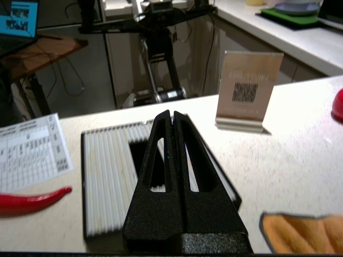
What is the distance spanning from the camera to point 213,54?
62.87 inches

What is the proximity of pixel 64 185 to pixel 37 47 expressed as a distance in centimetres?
101.4

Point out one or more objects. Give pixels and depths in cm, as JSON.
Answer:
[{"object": "red chili", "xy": [10, 202], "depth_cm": 33.3}]

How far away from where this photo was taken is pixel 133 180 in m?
0.214

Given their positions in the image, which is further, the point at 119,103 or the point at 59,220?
the point at 119,103

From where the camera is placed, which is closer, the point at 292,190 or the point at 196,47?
the point at 292,190

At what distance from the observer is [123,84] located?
1.940 meters

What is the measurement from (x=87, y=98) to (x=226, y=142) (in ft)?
5.537

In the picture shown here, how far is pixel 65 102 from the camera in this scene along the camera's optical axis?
1.882 m

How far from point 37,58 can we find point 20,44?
0.745 feet

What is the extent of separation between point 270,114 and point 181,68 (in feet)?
4.664

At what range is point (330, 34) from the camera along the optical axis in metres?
0.958

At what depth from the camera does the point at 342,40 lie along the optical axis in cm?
91.9

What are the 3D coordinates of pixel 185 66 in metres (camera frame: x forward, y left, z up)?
(1.894, -0.108, 0.495)

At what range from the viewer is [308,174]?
0.416 meters

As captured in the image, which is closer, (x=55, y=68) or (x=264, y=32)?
(x=264, y=32)

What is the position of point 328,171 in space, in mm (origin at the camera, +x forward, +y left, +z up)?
(424, -270, -75)

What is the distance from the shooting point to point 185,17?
1316 mm
